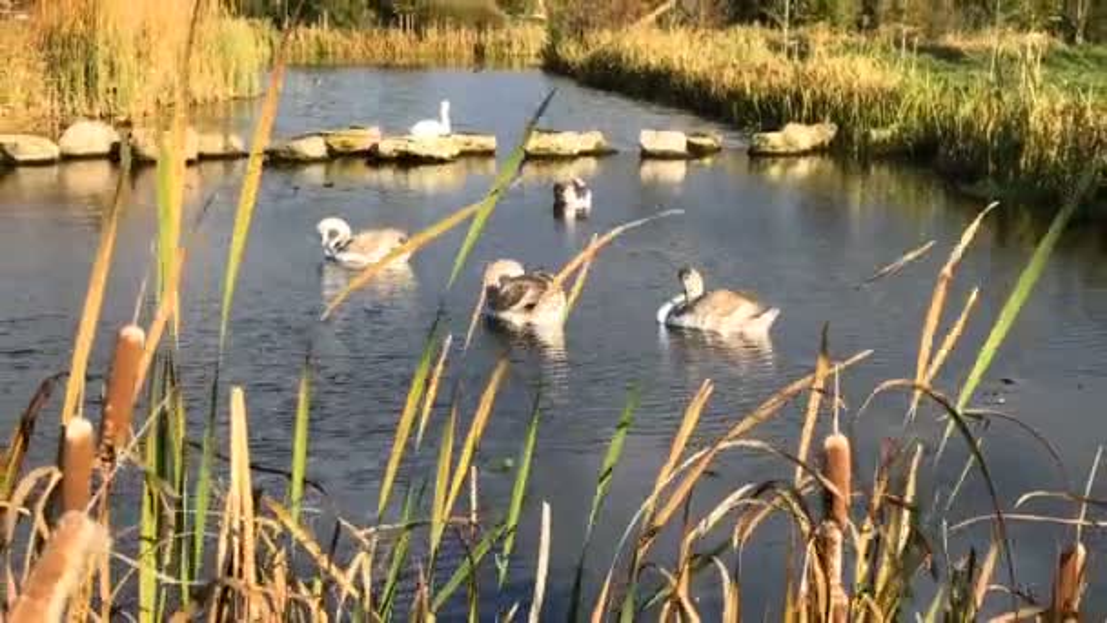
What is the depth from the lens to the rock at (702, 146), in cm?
1435.9
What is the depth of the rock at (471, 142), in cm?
1414.1
